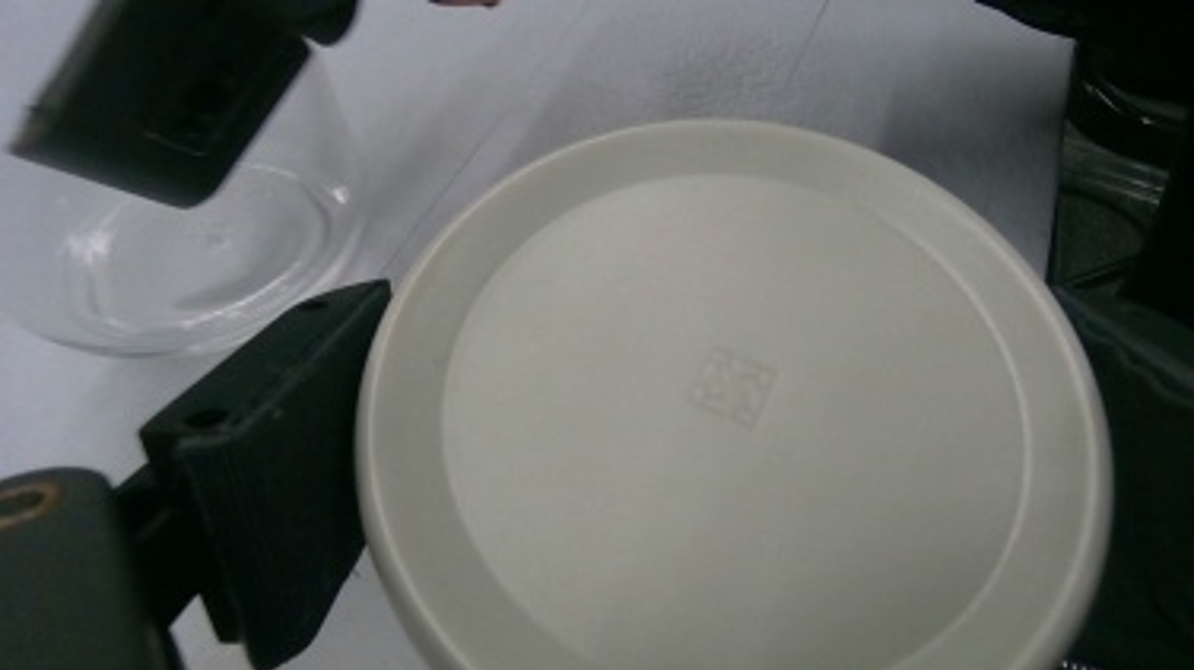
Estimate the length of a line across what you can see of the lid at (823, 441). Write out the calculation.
Physical size ~ 7.7 cm
Edge pixels: (360, 441), (1106, 441)
Size in the image = 1106 - 360 = 746 px
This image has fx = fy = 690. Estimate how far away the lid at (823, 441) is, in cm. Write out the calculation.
Depth = focal length * physical size / size in the image = 690 * 7.7 / 746 = 7.1 cm
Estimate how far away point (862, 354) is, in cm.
7.6
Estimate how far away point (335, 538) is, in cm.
7.5
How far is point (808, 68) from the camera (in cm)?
28.1
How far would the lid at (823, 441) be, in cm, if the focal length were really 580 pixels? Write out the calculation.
Depth = focal length * physical size / size in the image = 580 * 7.7 / 746 = 6.0 cm
